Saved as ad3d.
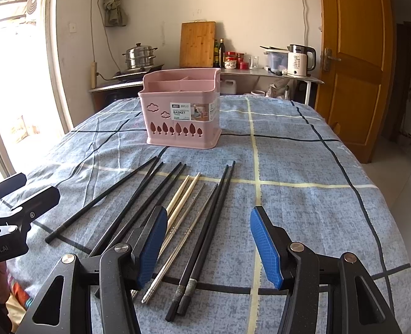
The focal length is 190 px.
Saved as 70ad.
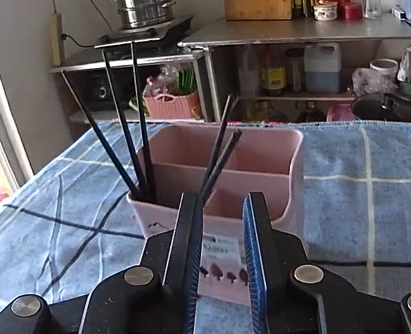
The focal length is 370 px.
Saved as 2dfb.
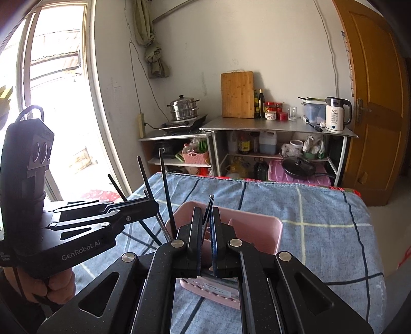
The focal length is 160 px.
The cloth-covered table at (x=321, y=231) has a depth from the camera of 26.9 cm.
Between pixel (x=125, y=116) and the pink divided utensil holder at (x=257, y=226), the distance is 139.3 cm.
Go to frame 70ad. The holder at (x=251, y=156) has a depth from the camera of 34.8 cm.
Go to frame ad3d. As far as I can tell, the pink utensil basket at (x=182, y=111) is 32.2 cm from the camera.
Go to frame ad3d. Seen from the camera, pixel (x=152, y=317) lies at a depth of 12.2 cm.
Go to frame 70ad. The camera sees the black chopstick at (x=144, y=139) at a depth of 34.3 cm.
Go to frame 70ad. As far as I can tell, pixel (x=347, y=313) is 6.9 cm from the camera.
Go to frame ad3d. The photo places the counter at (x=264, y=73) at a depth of 115.9 cm.
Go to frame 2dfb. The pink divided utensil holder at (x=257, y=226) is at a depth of 19.5 cm.
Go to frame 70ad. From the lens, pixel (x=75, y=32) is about 158.0 cm away.
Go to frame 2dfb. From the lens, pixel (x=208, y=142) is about 116.6 cm away.
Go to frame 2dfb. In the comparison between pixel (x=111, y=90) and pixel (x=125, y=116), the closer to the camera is pixel (x=111, y=90).
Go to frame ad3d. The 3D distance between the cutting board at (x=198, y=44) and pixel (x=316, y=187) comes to 158.5 cm.
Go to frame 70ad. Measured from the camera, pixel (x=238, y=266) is 31.1 cm away.
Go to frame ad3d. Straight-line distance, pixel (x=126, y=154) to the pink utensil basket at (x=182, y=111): 13.6 cm.
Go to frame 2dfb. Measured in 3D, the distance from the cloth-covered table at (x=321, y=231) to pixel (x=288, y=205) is 12.1 cm.
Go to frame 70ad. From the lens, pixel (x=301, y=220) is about 34.1 cm away.
